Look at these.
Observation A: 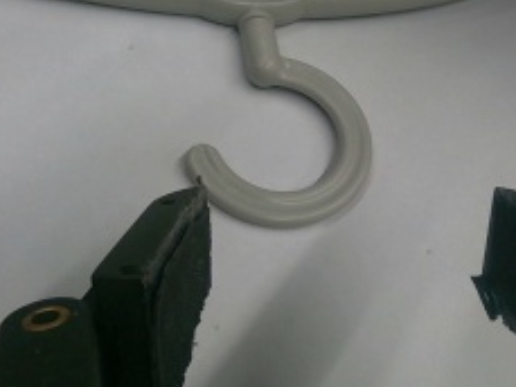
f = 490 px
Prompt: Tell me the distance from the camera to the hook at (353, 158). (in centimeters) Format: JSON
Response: {"result_cm": 17.4}

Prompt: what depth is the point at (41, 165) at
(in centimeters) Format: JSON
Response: {"result_cm": 15.7}

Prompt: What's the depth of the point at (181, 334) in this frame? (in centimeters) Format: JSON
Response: {"result_cm": 8.2}

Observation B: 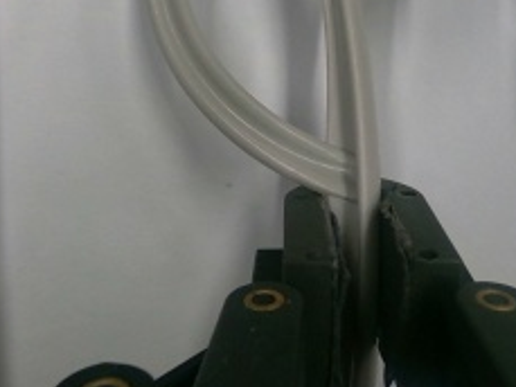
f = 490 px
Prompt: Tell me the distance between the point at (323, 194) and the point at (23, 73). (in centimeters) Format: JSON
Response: {"result_cm": 8.8}

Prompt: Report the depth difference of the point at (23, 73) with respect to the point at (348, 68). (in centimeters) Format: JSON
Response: {"result_cm": 2.7}

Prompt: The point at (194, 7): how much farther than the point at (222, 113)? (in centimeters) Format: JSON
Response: {"result_cm": 2.1}

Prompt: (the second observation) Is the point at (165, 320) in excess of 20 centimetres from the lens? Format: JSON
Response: {"result": false}

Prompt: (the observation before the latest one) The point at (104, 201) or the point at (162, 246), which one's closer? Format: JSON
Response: {"result": "point at (162, 246)"}

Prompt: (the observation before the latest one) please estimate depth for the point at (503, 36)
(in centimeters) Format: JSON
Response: {"result_cm": 22.2}

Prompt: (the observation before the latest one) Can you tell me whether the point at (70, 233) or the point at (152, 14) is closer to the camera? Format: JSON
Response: {"result": "point at (70, 233)"}

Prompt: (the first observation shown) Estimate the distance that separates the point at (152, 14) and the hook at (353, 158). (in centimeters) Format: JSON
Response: {"result_cm": 9.6}

